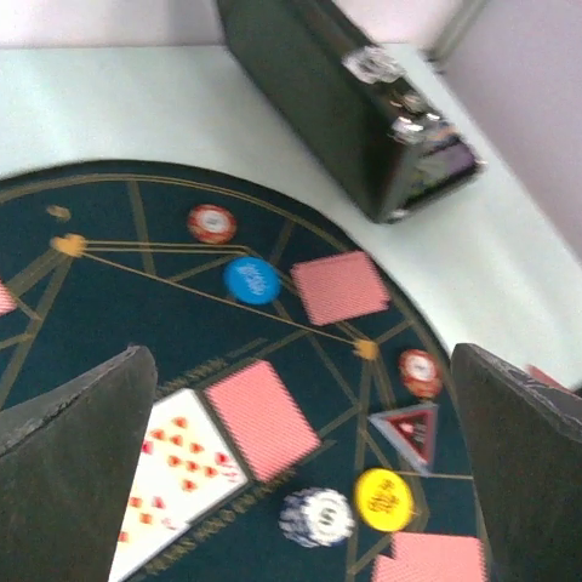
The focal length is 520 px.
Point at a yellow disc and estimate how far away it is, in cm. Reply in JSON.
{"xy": [382, 490], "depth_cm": 44.7}
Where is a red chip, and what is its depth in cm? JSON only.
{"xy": [210, 221], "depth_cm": 51.7}
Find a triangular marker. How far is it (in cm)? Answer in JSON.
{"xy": [406, 424], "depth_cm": 48.5}
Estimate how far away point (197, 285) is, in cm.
47.8
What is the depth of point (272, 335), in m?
0.48
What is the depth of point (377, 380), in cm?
50.6
